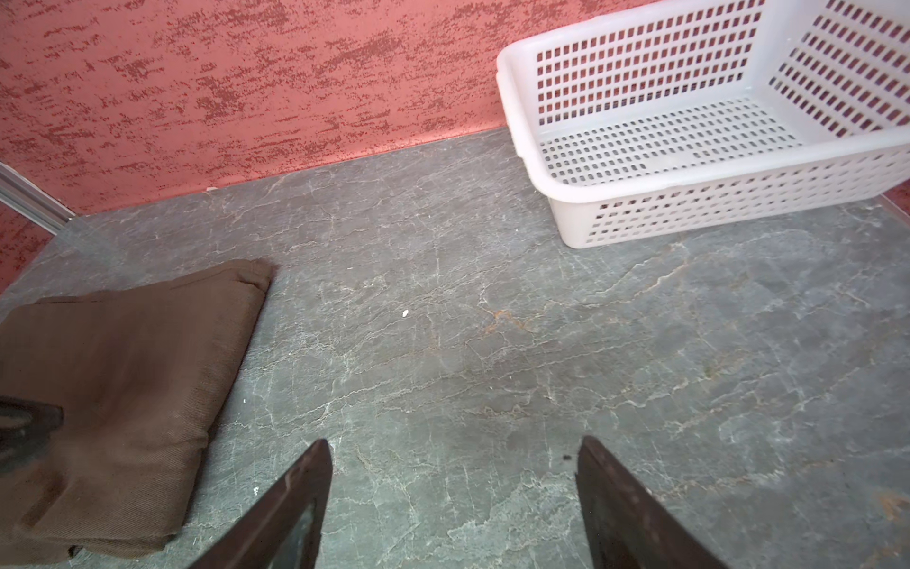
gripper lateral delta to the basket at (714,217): 9.4 inches to the right.
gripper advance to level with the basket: 8.3 inches.
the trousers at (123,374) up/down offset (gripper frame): 6.4 inches down.
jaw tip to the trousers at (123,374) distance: 17.5 inches.
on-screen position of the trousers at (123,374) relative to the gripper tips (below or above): Above.
